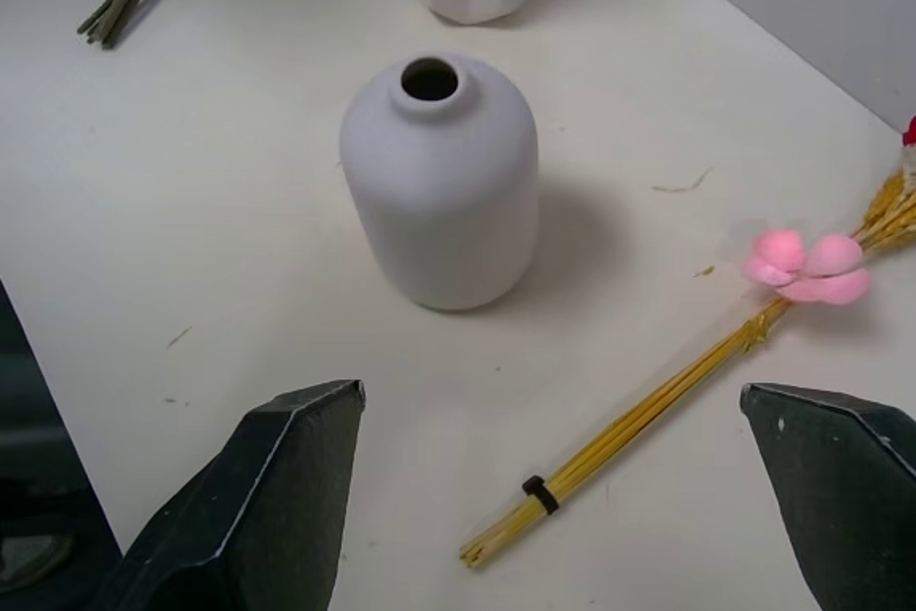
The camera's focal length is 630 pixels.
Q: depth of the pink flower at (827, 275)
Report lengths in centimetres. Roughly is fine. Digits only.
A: 24
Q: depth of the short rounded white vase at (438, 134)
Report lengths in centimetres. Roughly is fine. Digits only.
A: 19
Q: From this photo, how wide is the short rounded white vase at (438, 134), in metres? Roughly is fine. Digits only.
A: 0.06
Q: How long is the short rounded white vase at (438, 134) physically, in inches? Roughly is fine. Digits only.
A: 4
